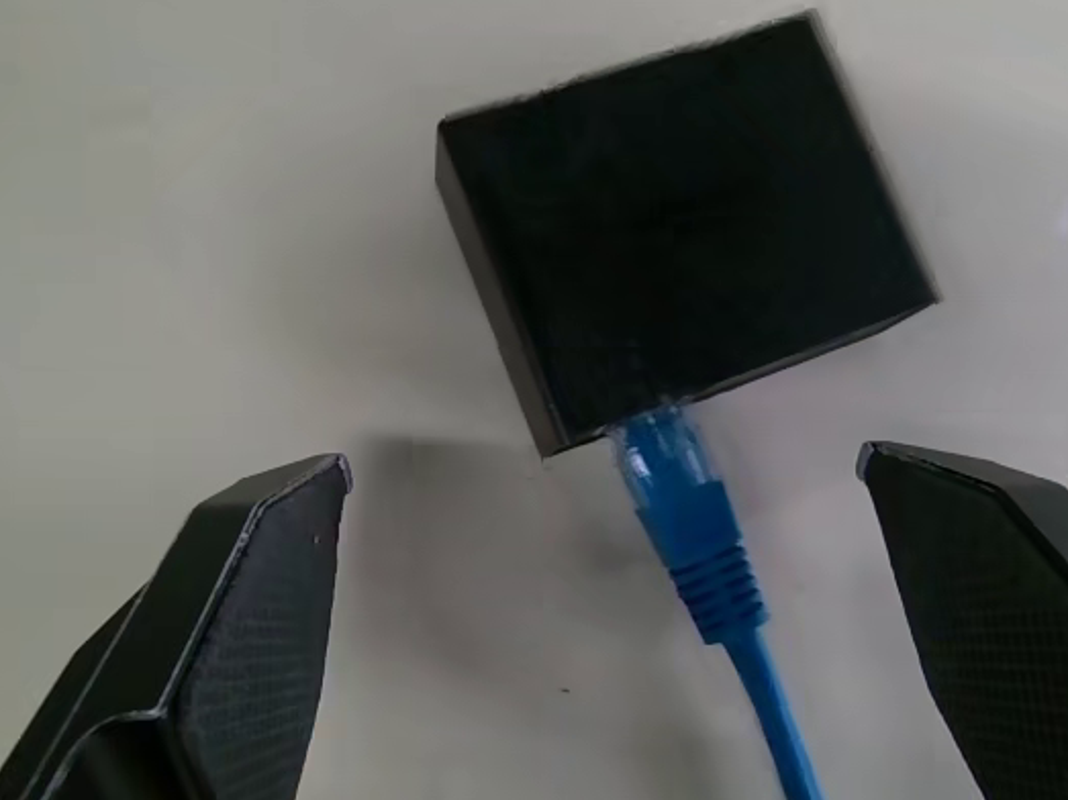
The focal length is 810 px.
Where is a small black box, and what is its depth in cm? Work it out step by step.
Location: (676, 225)
Edges: (622, 68), (739, 382)
Apparent size = √((739 − 622)² + (382 − 68)²) = 335 px
Physical size ≈ 4.3 cm
Distance = focal length × physical size / apparent size = 810 × 4.3 / 335 = 10.4 cm
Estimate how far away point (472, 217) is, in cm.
10.0
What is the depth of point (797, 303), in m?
0.103
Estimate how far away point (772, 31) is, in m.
0.107
